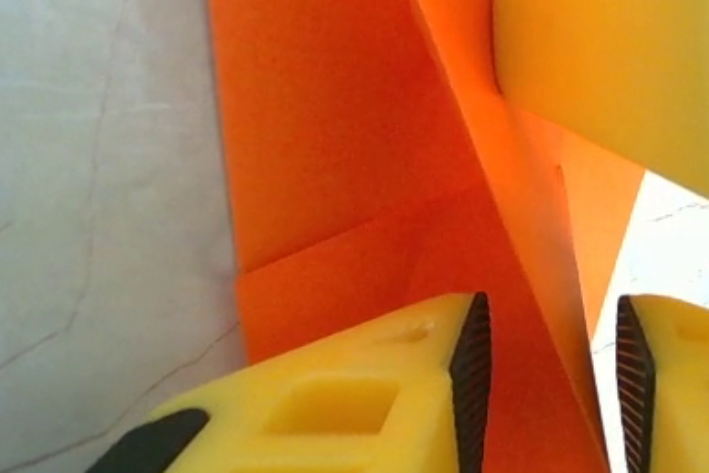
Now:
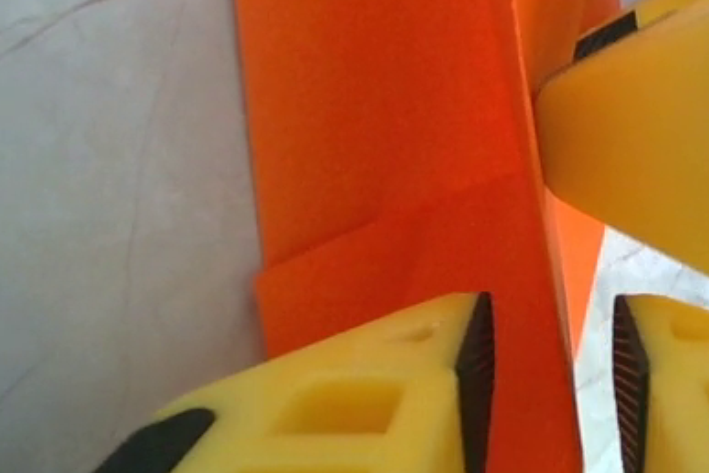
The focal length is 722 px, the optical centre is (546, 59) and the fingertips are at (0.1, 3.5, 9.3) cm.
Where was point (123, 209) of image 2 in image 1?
[92, 85]
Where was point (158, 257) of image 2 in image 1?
[129, 143]
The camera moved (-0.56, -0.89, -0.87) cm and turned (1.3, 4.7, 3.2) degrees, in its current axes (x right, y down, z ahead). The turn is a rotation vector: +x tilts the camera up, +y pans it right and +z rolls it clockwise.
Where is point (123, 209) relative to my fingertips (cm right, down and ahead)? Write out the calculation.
Same point in image 1: (92, 85)
Lens distortion: small
Corrected for the turn = (92, 85) rotated by (-1.3, -4.7, -3.2) degrees = (7, 132)
Disparity in x = 7 - 123 = -116 px
Pixels from centre = 7 - 546 = -539 px
Depth = (focal length * move right - pixels from centre * move ahead) / disparity = (722 * (-0.56) - (-539) * (-0.87)) / (-116) = (-404.32 - 468.93) / (-116) = -873.25 / (-116) = 7.5 cm
Right of the camera = (x - centre x) * depth / focal length = (123 - 546) * 7.5 / 722 = -4.4 cm
Down from the camera = (y - centre y) * depth / focal length = (209 - 59) * 7.5 / 722 = 1.6 cm
From the fingertips = (right, down, depth) - fingertips = (-4.4, 1.6, 7.5) - (0.1, 3.5, 9.3) = (-4.5, -1.9, -1.8) cm
Between the fingers? no
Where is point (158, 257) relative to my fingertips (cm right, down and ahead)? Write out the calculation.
Same point in image 1: (129, 143)
Lens distortion: small
Corrected for the turn = (129, 143) rotated by (-1.3, -4.7, -3.2) degrees = (51, 191)
Disparity in x = 51 - 158 = -107 px
Pixels from centre = 51 - 546 = -495 px
Depth = (focal length * move right - pixels from centre * move ahead) / disparity = (722 * (-0.56) - (-495) * (-0.87)) / (-107) = (-404.32 - 430.65) / (-107) = -834.97 / (-107) = 7.8 cm
Right of the camera = (x - centre x) * depth / focal length = (158 - 546) * 7.8 / 722 = -4.2 cm
Down from the camera = (y - centre y) * depth / focal length = (257 - 59) * 7.8 / 722 = 2.1 cm
From the fingertips = (right, down, depth) - fingertips = (-4.2, 2.1, 7.8) - (0.1, 3.5, 9.3) = (-4.3, -1.4, -1.5) cm
Between the fingers? no
